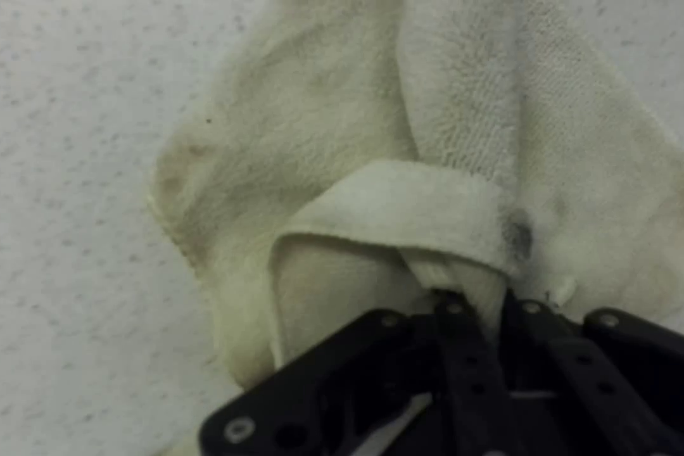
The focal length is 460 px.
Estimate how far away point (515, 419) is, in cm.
7.9
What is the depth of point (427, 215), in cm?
13.2
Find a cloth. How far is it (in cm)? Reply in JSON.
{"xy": [444, 111], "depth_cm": 13.6}
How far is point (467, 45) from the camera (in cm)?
13.4
